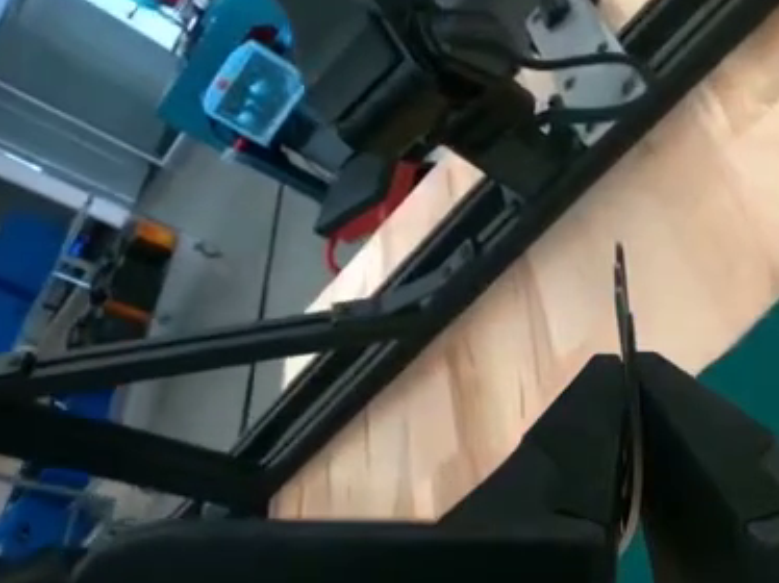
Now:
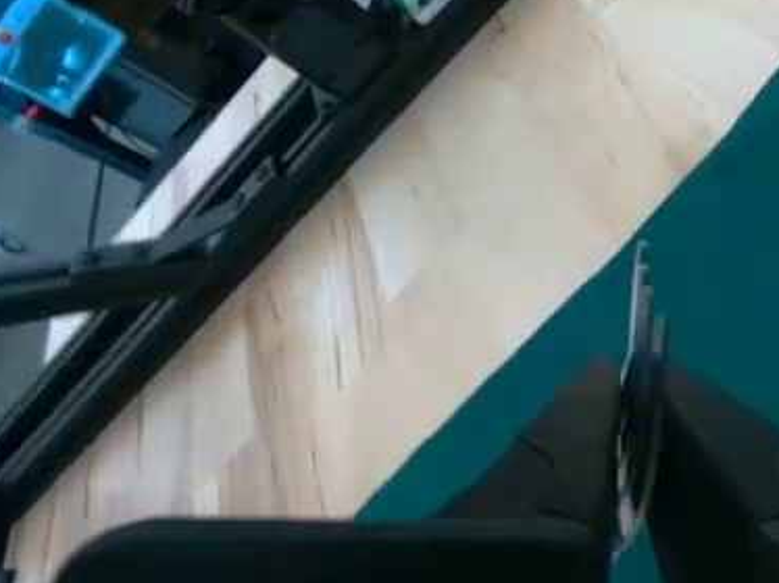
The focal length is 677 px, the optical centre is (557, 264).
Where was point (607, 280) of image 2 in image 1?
[722, 364]
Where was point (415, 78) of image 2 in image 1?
[580, 183]
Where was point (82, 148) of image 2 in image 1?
[269, 171]
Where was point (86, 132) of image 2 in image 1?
[277, 159]
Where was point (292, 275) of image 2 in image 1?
[484, 330]
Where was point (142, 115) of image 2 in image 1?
[319, 143]
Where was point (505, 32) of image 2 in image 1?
[651, 151]
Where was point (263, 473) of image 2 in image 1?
[466, 478]
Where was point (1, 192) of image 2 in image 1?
[200, 204]
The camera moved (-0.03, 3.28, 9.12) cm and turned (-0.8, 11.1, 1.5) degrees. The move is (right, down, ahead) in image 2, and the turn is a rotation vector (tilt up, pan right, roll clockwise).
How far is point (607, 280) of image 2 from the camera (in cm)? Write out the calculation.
Same point in image 1: (722, 364)
Lens distortion: small
With the camera's turn undone = (722, 364) rotated by (0.8, -11.1, -1.5) degrees = (590, 349)
Shift in y = 349 - 280 = 69 px
Pixels from centre = 349 - 264 = 85 px
Depth = (focal length * move down - pixels from centre * move ahead) / shift = (677 * 3.28 - 85 * 9.12) / 69 = (2220.56 - 775.2) / 69 = 1445.36 / 69 = 20.9 cm
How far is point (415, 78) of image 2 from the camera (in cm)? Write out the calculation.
Same point in image 1: (580, 183)
Lens distortion: small
With the camera's turn undone = (580, 183) rotated by (0.8, -11.1, -1.5) degrees = (446, 173)
Shift in y = 173 - 78 = 95 px
Pixels from centre = 173 - 264 = -91 px
Depth = (focal length * move down - pixels from centre * move ahead) / shift = (677 * 3.28 - (-91) * 9.12) / 95 = (2220.56 - (-829.92)) / 95 = 3050.48 / 95 = 32.1 cm
